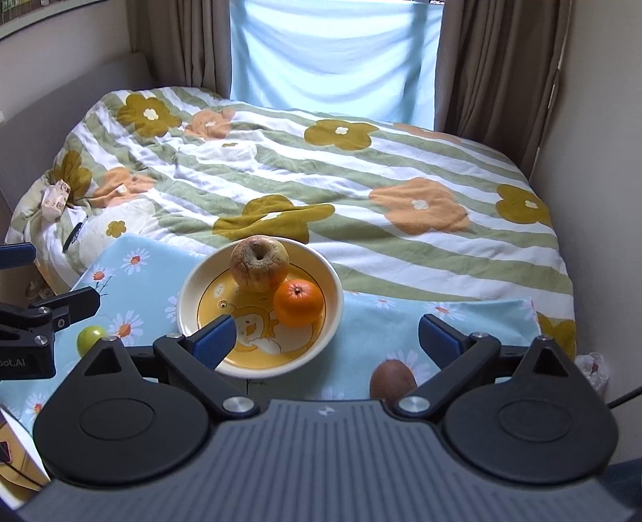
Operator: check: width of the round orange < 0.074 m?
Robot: yes
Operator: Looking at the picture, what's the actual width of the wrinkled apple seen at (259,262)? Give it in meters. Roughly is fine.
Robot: 0.07 m
